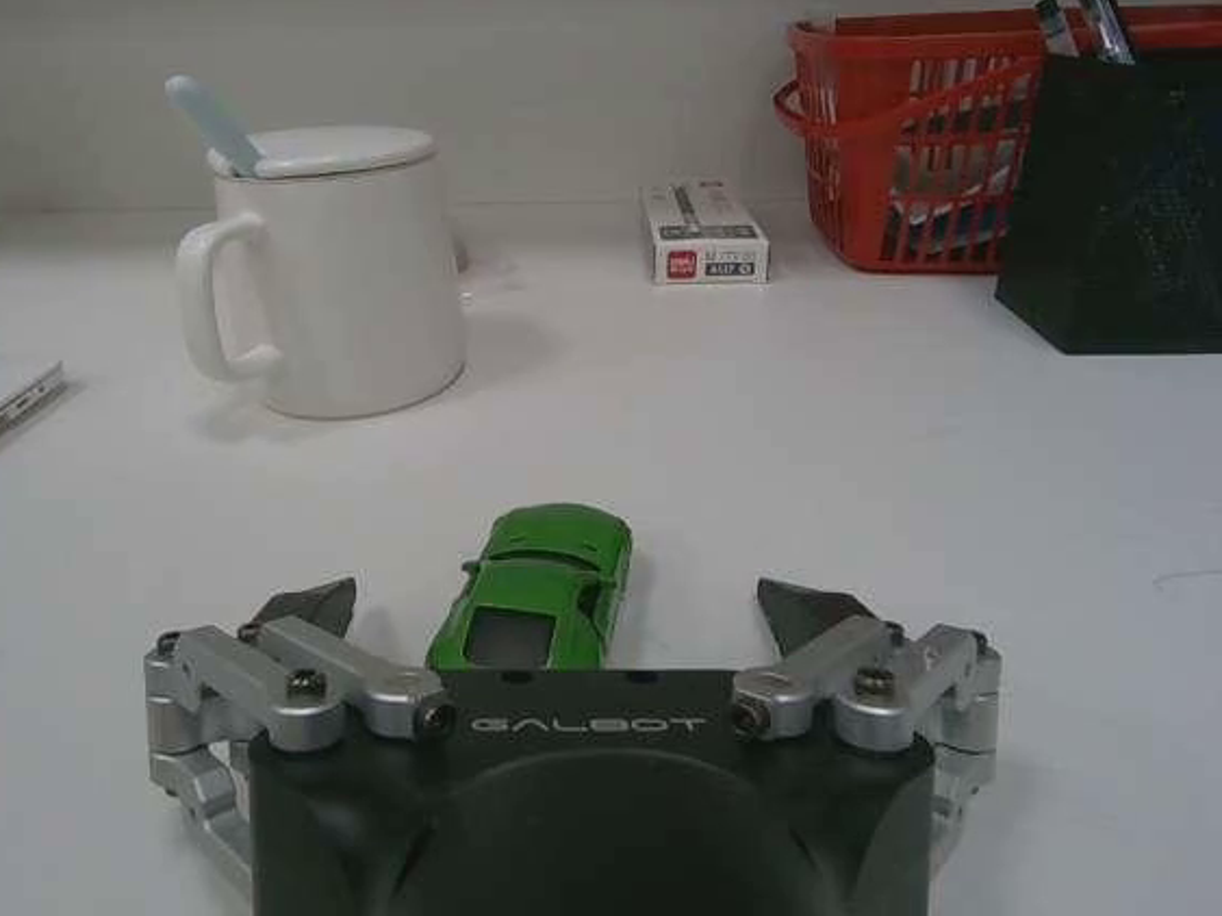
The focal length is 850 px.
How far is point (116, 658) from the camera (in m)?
0.211
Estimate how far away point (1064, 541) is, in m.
0.234
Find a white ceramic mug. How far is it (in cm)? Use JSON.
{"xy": [339, 270], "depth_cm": 29.7}
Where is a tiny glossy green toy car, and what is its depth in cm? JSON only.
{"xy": [539, 582], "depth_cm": 19.3}
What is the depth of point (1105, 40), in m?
0.342
